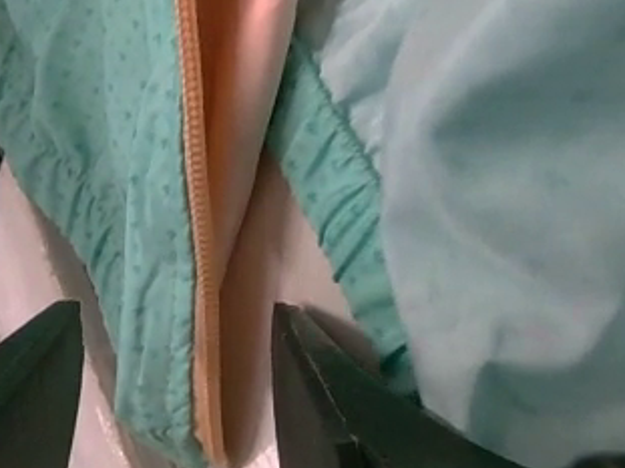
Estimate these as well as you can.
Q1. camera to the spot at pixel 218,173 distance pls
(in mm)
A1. 145 millimeters.

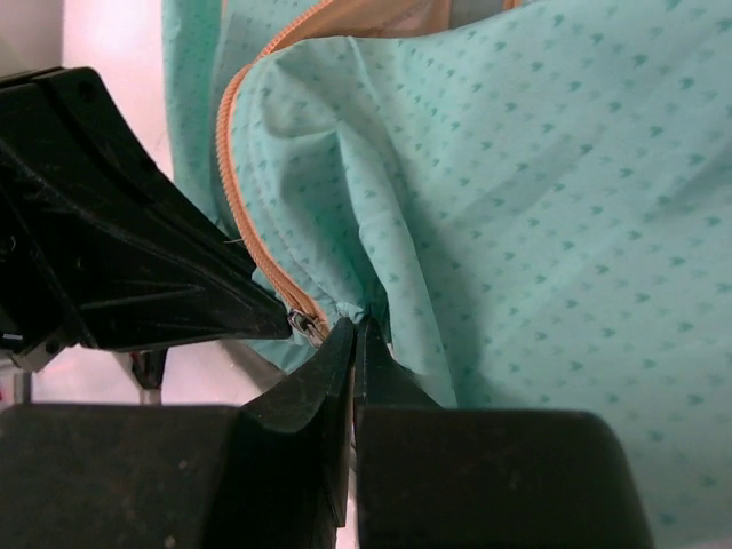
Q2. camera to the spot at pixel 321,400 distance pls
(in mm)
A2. 80 millimeters.

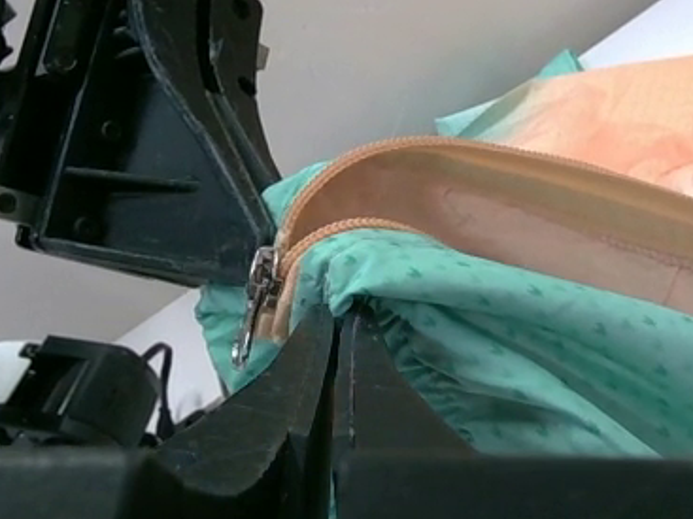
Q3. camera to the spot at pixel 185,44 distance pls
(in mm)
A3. 220 millimeters.

